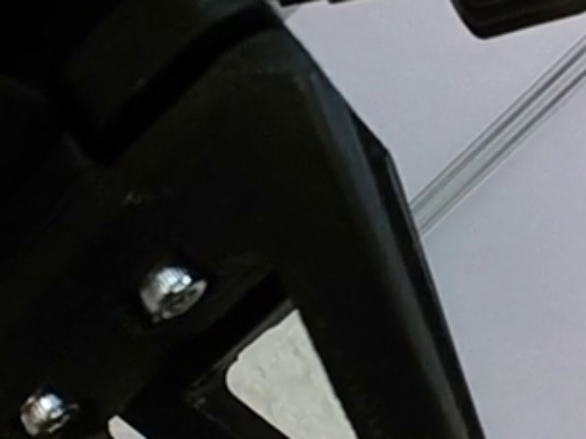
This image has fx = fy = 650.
Weighing the spot at [420, 157] against the spot at [518, 350] for camera distance, the nearer is the spot at [518, 350].
Comparing the spot at [237, 161] with the spot at [495, 373], the object at greater depth is the spot at [495, 373].
Of the spot at [386, 428] and the spot at [474, 352], the one sitting further away is the spot at [474, 352].
The real-world distance between the spot at [474, 352] and the spot at [420, 157] is approximately 9 inches.
The 3D distance between the spot at [386, 428] and the spot at [495, 373] comes to 26 inches.
